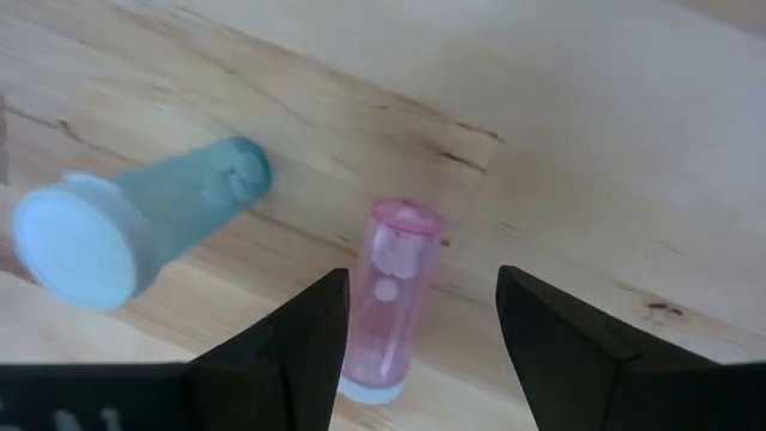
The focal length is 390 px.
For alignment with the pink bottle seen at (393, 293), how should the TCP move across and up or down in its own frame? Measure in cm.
You'd go 0.9cm left and 0.7cm down.

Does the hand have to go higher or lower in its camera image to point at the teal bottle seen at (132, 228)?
Up, in the camera frame.

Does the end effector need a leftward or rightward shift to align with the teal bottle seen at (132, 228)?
Looks like left.

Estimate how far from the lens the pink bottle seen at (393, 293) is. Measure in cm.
Depth: 11.8cm.

